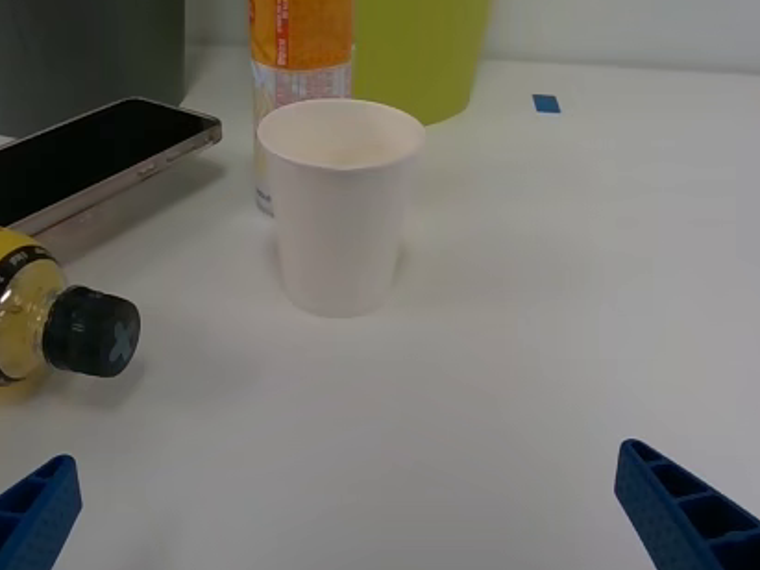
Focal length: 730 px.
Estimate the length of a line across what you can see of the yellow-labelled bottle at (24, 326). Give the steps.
Physical size ≈ 5.5 cm
Opposite edges: (24, 234), (24, 382)
Size in the image = 382 − 234 = 148 px
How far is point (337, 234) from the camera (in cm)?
30.7
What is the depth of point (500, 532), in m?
0.243
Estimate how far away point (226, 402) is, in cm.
28.9
